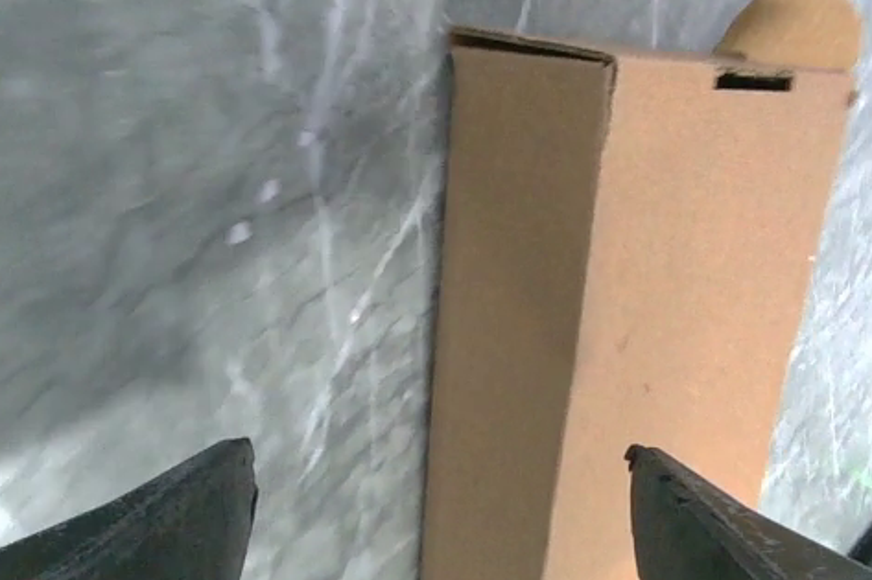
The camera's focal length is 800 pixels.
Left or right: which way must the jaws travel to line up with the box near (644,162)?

In this image, the box near (644,162) sits on the gripper's right.

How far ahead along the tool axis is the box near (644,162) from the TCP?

Along the tool axis, the box near (644,162) sits beyond the tool tip by 5 cm.

